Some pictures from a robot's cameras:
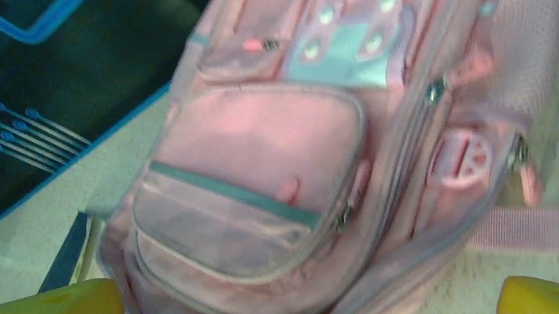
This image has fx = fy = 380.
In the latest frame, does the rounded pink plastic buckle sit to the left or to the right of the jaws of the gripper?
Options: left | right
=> right
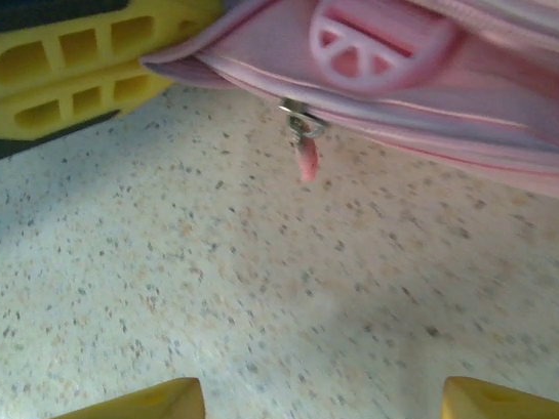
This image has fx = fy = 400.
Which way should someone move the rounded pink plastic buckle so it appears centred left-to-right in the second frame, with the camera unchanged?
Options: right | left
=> left
